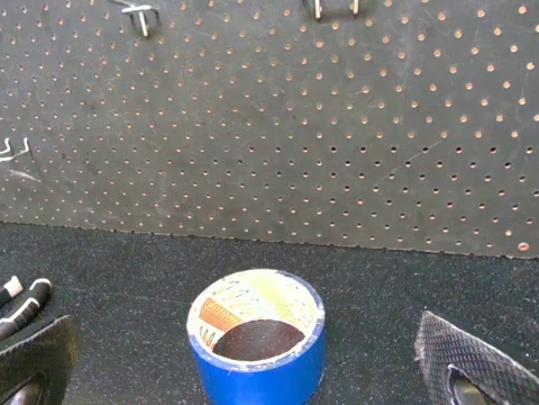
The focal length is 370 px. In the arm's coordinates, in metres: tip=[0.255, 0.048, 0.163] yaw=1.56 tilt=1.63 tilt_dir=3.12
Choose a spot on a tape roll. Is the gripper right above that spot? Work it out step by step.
Tape roll: pixel (258, 339)
Where the gripper would land: below the picture
Offset right in the picture ≈ -0.016 m
Offset up in the picture ≈ 0.134 m
Picture right, in the arm's axes = (cos(yaw), sin(yaw)) = (cos(1.56), sin(1.56)) = (0.011, 1.000)
Picture up, in the arm's axes = (-sin(yaw), cos(yaw)) = (-1.000, 0.011)
Move = offset right × picture right + offset up × picture up = -0.016 × (0.011, 1.000) + 0.134 × (-1.000, 0.011) = (-0.134, -0.015) m
Target = tip + move = (0.255, 0.048) + (-0.134, -0.015) = (0.121, 0.033) m
Distance to move = √((-0.134)² + (-0.015)²) = 0.135 m
Lined up (within 0.02 m)? 0.135 ≥ 0.02, so no
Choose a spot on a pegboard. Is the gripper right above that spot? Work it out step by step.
Pegboard: pixel (282, 125)
Where the gripper would land: below the picture
Offset right in the picture ≈ 0.011 m
Offset up in the picture ≈ 0.274 m
Picture right, in the arm's axes = (cos(yaw), sin(yaw)) = (cos(1.56), sin(1.56)) = (0.011, 1.000)
Picture up, in the arm's axes = (-sin(yaw), cos(yaw)) = (-1.000, 0.011)
Move = offset right × picture right + offset up × picture up = 0.011 × (0.011, 1.000) + 0.274 × (-1.000, 0.011) = (-0.274, 0.014) m
Target = tip + move = (0.255, 0.048) + (-0.274, 0.014) = (-0.019, 0.062) m
Distance to move = √((-0.274)² + 0.014²) = 0.274 m
Lined up (within 0.02 m)? 0.274 ≥ 0.02, so no
